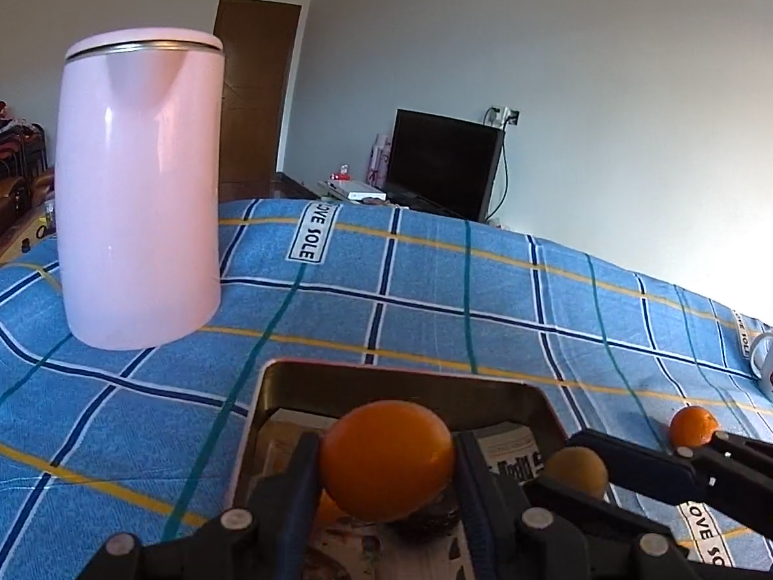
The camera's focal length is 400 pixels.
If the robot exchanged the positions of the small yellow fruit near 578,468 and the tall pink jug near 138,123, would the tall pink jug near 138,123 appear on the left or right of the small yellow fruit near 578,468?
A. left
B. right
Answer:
B. right
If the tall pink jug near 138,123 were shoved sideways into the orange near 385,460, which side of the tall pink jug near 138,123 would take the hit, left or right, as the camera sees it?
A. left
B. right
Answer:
B. right
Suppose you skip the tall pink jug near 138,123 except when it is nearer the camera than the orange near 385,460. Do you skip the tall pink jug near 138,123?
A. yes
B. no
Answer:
A. yes
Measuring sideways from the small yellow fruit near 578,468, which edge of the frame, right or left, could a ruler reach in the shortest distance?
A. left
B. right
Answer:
B. right
